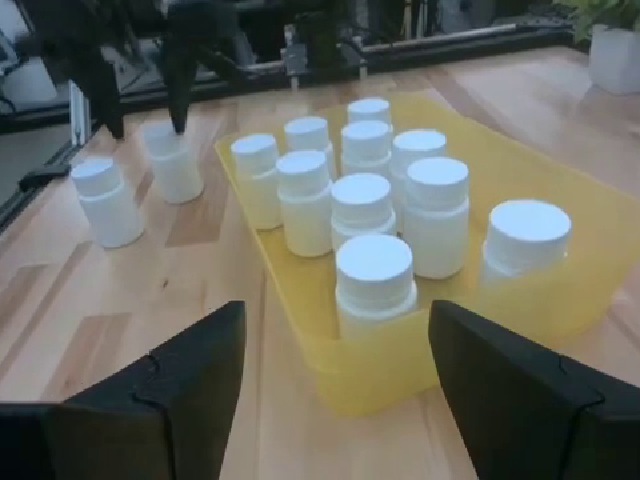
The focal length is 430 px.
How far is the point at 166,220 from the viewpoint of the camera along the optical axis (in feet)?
1.307

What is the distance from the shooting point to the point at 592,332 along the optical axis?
245 mm

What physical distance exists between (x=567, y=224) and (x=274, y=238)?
21.0 cm

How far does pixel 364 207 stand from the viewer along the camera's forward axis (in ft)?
0.807

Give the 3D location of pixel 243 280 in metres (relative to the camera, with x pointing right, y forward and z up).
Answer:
(-0.057, 0.315, -0.030)

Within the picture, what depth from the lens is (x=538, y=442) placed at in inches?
2.62

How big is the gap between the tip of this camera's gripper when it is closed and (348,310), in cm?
9.7

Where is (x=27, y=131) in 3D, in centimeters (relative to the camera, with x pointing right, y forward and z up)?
(-49.6, 70.3, 18.4)

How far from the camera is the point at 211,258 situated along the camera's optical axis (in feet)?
1.118

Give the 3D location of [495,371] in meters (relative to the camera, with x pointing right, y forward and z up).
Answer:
(0.031, 0.077, -0.023)

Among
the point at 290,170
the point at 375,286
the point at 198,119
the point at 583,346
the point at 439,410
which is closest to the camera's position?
the point at 375,286

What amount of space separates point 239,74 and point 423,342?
0.607 metres

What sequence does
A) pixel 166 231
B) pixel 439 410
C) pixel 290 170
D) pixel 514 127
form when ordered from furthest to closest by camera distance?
pixel 514 127
pixel 166 231
pixel 290 170
pixel 439 410

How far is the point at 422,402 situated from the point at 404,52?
61.1 cm

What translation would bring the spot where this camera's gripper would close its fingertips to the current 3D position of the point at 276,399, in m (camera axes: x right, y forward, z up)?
(-0.029, 0.122, -0.067)

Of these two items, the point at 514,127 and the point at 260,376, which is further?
the point at 514,127

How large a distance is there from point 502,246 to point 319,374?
10.6 cm

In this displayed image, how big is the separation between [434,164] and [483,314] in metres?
0.106

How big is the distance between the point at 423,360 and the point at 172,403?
165 mm

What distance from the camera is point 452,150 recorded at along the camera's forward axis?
36.4 centimetres

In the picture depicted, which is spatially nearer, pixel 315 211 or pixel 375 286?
pixel 375 286

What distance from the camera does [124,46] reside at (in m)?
0.353

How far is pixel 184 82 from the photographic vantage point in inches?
14.07

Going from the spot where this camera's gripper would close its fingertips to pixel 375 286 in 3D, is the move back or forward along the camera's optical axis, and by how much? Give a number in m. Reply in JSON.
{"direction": "forward", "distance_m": 0.083}

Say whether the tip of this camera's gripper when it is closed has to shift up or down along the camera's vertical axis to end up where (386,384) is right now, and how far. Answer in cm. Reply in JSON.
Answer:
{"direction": "down", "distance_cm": 4.9}

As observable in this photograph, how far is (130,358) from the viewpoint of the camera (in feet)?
0.872

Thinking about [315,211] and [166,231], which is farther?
[166,231]
